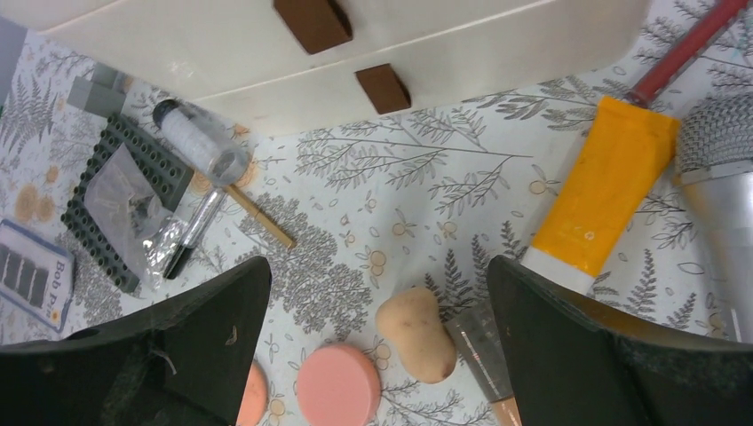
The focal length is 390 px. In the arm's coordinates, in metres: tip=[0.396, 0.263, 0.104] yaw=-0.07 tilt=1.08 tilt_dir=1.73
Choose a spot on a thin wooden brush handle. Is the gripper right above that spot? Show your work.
Thin wooden brush handle: pixel (233, 191)
Going straight down, the gripper lands at: (443, 268)
Error right in the picture ≈ -0.166 m
Error up in the picture ≈ 0.064 m
Picture right, in the arm's axes = (cos(yaw), sin(yaw)) = (cos(-0.07), sin(-0.07)) = (0.998, -0.070)
Picture up, in the arm's axes = (-sin(yaw), cos(yaw)) = (0.070, 0.998)
Move = error right · picture right + error up · picture up = -0.166 · (0.998, -0.070) + 0.064 · (0.070, 0.998) = (-0.161, 0.075) m
New position = tip + move = (0.396, 0.263) + (-0.161, 0.075) = (0.235, 0.338) m
Length of the move = √((-0.161)² + 0.075²) = 0.178 m
Lined up (within 0.02 m)? 0.178 ≥ 0.02, so no
